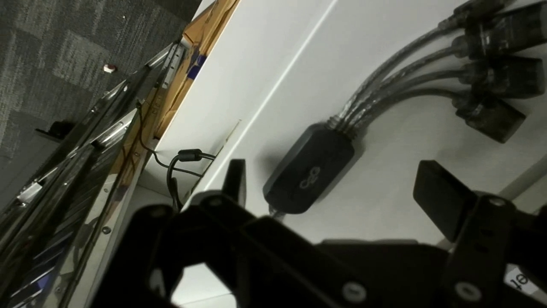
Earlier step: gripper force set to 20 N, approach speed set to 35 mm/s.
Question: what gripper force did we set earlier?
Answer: 20 N

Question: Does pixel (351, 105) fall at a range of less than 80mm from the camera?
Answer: No.

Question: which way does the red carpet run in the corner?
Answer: The carpet is grey, not red.

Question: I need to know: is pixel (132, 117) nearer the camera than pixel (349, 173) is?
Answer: No.

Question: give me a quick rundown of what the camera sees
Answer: A black adapter with several cables ending in black connectors sits on a white surface, with dark gripper parts along the bottom. On the left there's a white edge, some wood and metal pieces, and another thin black cable. Grey patterned carpet shows in the top left corner.

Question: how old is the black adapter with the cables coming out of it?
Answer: Can't tell its age from a photo.

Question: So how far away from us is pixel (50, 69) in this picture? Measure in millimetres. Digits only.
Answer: 1359

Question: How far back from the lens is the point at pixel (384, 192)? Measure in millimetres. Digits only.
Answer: 190

